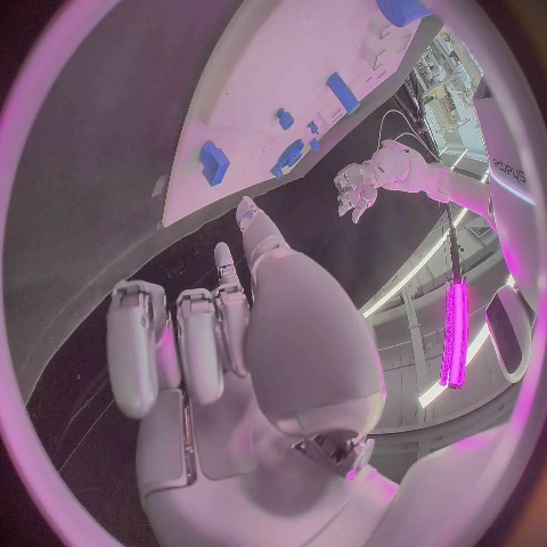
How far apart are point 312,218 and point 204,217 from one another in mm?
978

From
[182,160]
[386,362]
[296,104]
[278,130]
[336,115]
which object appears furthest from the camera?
[386,362]

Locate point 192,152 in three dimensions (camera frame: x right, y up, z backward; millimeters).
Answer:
(-59, 76, -97)

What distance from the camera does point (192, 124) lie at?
0.242 ft

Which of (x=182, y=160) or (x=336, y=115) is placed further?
(x=336, y=115)

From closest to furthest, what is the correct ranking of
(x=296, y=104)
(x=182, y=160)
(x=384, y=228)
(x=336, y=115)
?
(x=182, y=160) < (x=296, y=104) < (x=336, y=115) < (x=384, y=228)

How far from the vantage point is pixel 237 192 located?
27.6 cm

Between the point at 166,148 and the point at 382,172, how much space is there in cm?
44.7

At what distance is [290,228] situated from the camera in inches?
44.85

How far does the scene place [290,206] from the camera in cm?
108.1

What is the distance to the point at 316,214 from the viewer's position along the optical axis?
1.070m

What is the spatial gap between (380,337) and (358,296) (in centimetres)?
175.8

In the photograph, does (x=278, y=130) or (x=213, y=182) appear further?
(x=278, y=130)

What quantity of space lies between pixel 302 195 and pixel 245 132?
3.333 ft

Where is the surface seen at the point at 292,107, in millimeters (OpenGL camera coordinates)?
(26, 139, -124)

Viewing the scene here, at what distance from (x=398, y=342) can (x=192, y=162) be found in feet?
10.542

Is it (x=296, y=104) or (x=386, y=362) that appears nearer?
(x=296, y=104)

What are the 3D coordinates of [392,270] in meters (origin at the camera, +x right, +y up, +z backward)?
(1.121, 0.020, -1.113)

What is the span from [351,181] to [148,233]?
432mm

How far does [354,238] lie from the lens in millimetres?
1079

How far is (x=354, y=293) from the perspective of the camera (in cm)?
124.6

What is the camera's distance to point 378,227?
3.325 ft

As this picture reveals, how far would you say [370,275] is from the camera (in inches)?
45.70
